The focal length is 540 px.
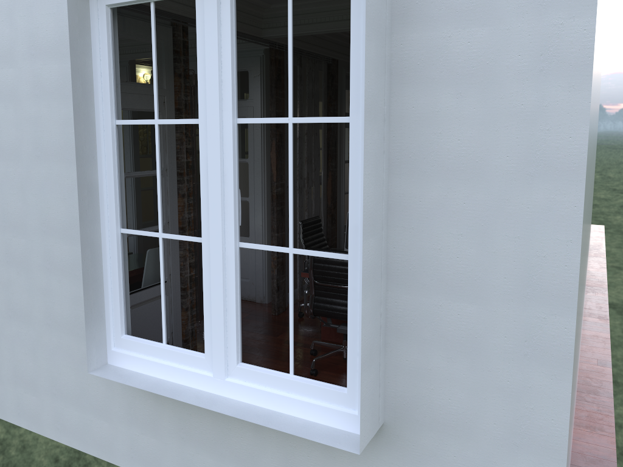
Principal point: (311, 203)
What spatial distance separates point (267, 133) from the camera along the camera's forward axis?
5.83 meters

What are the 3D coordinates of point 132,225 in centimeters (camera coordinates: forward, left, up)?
(397, 132, -16)

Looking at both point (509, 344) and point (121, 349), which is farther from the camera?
point (121, 349)

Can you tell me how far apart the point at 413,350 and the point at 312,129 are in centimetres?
428

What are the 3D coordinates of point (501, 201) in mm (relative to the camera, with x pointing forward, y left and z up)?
(1956, -688, 7)

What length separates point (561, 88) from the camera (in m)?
1.82

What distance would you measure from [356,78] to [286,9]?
2.97 m

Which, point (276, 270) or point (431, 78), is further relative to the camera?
point (276, 270)

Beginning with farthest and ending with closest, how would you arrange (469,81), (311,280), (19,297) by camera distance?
(311,280) > (19,297) > (469,81)

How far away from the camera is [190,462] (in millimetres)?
2843

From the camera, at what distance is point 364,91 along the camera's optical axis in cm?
201

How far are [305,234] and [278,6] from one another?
7.14 ft

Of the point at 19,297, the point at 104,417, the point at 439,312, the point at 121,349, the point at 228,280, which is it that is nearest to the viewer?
the point at 439,312

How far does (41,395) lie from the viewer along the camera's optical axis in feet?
11.1

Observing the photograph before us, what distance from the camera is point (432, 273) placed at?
2108 mm

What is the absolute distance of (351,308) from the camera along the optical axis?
2156 mm

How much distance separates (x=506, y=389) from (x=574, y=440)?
1.79 m

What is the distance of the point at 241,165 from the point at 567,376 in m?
4.53

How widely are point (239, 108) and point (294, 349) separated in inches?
105

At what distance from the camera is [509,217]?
1948 mm

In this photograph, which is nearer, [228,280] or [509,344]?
[509,344]

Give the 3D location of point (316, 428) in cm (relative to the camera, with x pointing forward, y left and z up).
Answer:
(223, -2, -93)

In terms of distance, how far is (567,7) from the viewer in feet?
5.86
